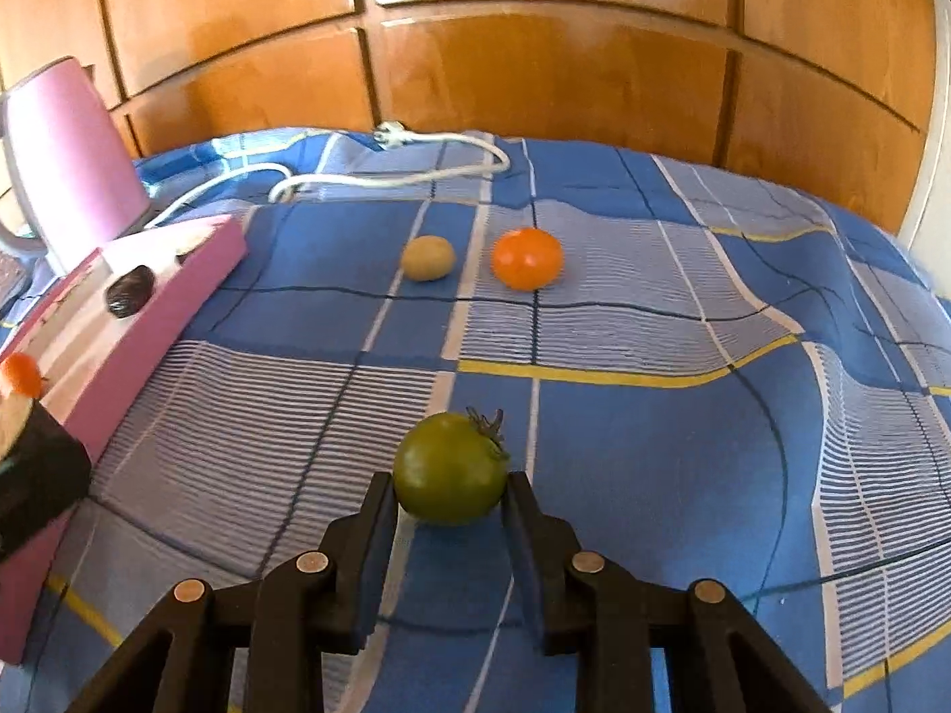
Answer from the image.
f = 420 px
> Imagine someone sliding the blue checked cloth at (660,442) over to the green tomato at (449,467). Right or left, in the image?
left
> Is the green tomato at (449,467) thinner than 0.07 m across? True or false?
true
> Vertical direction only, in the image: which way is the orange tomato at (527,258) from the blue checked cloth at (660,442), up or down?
up
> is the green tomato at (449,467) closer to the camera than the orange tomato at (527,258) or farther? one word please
closer
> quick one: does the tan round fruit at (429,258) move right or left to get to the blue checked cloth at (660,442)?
right
